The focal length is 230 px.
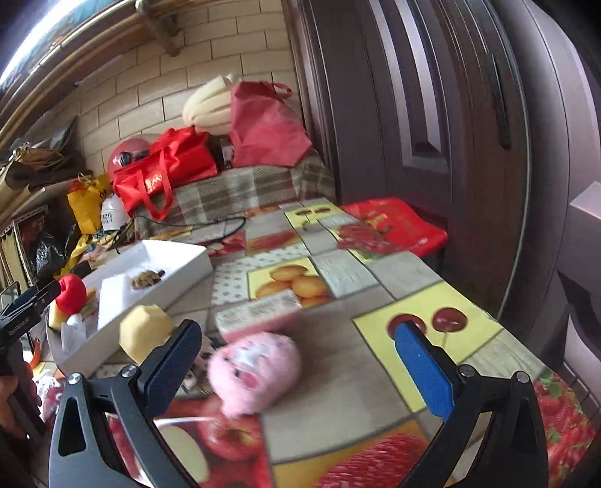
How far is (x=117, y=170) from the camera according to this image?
24.54 inches

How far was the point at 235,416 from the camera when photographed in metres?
0.134

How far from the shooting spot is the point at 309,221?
0.495m

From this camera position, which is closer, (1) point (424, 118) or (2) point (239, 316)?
(2) point (239, 316)

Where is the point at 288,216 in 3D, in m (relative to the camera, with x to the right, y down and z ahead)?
(-0.023, -0.090, 0.547)

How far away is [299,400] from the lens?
150 mm

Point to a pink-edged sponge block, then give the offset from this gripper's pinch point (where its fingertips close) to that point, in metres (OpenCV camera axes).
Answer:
(259, 314), offset (-0.033, 0.013, 0.057)

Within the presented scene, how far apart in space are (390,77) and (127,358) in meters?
0.901

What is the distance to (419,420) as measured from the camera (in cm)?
11.1

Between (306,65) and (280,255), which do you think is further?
(306,65)

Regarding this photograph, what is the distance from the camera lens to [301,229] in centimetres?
46.3

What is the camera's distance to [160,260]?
427 mm

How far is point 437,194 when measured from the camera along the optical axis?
0.519 metres

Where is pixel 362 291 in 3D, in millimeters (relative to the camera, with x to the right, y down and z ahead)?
(74, 42, 257)

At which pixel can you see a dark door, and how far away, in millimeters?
(432, 131), 464 millimeters

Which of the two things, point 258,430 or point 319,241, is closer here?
point 258,430

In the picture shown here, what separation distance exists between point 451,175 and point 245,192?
606 mm

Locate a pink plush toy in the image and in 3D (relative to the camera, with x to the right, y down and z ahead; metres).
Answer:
(255, 372), at (-0.029, 0.080, 0.142)

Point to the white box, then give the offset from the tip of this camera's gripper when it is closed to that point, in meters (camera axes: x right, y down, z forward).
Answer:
[180,250], offset (-0.213, -0.045, 0.254)

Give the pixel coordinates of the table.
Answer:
[376,270]

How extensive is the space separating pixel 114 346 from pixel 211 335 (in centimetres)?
13.7

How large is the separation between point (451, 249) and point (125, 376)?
641 mm
